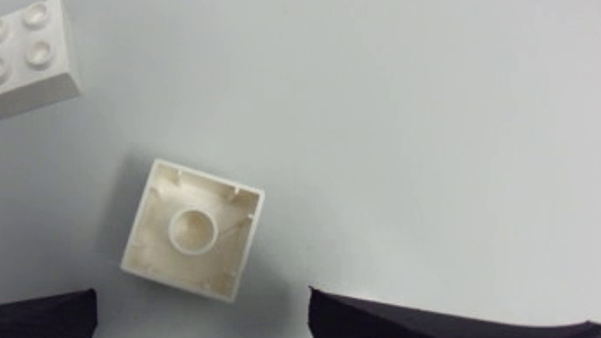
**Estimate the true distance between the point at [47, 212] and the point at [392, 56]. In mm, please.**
~141 mm.

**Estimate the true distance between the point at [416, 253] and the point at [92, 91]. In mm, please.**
~129 mm.

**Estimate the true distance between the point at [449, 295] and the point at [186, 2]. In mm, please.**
~149 mm.

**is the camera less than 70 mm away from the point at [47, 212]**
No.

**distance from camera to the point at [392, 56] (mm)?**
~155 mm.

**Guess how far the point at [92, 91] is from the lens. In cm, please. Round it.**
~12 cm.

